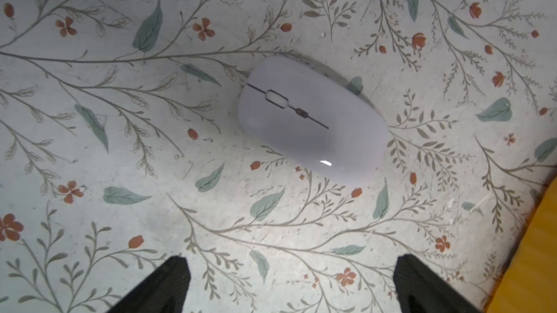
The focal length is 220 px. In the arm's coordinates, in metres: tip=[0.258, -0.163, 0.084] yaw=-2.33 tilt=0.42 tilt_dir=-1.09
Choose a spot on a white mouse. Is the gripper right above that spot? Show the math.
White mouse: pixel (303, 114)
Where the gripper would land: (275, 203)
Offset right in the picture ~ 0.016 m
Offset up in the picture ~ 0.063 m
Picture right, in the arm's axes = (cos(yaw), sin(yaw)) = (cos(-2.33), sin(-2.33)) = (-0.688, -0.725)
Picture up, in the arm's axes = (-sin(yaw), cos(yaw)) = (0.725, -0.688)
Move = offset right * picture right + offset up * picture up = 0.016 * (-0.688, -0.725) + 0.063 * (0.725, -0.688) = (0.035, -0.055) m
Goal = tip + move = (0.258, -0.163) + (0.035, -0.055) = (0.293, -0.218) m
Length of the move = sqrt(0.035**2 + (-0.055)**2) = 0.065 m
Lined up (within 0.02 m)? 0.065 >= 0.02, so no
